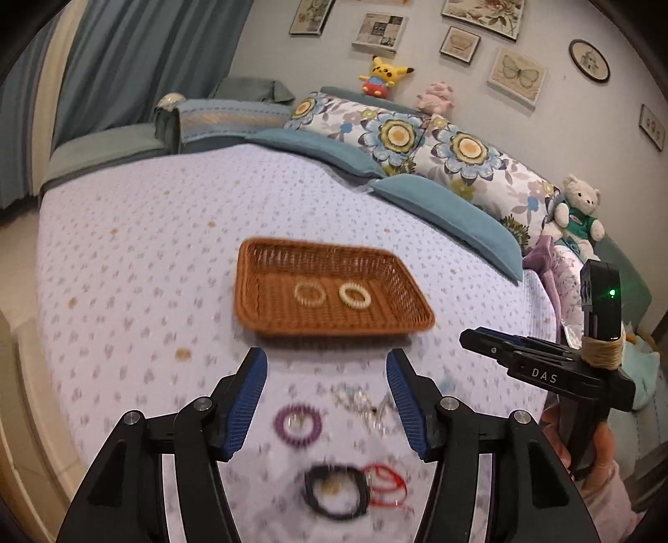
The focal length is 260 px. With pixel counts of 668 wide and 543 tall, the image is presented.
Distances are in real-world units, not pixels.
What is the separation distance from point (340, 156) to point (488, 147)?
25.95 inches

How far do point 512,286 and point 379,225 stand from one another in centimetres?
48.8

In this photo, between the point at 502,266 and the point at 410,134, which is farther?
the point at 410,134

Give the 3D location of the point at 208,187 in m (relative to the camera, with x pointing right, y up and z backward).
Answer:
(-0.344, 0.282, -0.645)

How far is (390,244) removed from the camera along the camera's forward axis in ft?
2.235

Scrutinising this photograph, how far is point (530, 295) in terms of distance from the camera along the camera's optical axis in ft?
2.135

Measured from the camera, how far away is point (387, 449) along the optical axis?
25.1 cm

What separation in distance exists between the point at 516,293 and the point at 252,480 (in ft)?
2.764

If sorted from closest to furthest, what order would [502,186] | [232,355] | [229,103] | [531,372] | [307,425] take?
[531,372], [307,425], [232,355], [502,186], [229,103]

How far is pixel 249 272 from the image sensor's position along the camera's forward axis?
36.2cm

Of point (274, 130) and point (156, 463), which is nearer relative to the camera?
point (156, 463)

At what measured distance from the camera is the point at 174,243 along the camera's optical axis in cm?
43.2

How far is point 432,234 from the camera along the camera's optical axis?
2.569 ft

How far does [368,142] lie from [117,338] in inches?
44.78

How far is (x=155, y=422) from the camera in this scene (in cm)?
6.4

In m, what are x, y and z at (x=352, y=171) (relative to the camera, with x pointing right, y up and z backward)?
(0.089, 0.431, -0.910)

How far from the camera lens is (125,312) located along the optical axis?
28.0 cm
